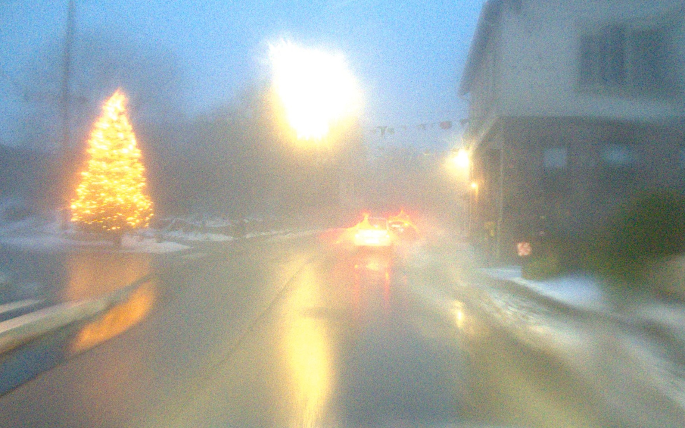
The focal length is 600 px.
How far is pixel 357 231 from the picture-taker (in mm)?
24479

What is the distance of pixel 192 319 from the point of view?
8352 mm

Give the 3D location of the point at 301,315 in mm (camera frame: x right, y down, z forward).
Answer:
(-600, 1407, 8805)

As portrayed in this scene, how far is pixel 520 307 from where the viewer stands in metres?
9.50

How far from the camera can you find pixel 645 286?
880 centimetres

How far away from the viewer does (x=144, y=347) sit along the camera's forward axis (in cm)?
665

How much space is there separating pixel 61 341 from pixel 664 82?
20.3m

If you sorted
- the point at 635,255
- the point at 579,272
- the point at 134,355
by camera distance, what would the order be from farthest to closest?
the point at 579,272 → the point at 635,255 → the point at 134,355

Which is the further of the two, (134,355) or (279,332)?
(279,332)

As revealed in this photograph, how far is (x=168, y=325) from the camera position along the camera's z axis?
7.83 metres

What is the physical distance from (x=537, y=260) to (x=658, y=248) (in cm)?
456

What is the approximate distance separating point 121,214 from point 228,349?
16389mm

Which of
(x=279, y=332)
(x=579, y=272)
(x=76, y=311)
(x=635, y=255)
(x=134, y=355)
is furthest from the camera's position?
(x=579, y=272)

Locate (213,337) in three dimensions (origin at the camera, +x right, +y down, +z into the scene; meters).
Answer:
(-1.53, 1.40, 7.17)

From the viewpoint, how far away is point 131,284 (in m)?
12.2

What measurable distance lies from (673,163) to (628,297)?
14012mm

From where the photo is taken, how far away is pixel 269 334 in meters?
7.45

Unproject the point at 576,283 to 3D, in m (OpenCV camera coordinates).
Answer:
(4.84, 1.36, 12.37)

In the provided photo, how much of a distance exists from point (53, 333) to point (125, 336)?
1299 millimetres

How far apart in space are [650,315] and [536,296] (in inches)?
100

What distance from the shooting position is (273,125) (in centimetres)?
2543

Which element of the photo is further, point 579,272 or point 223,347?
point 579,272

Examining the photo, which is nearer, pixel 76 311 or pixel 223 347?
pixel 223 347
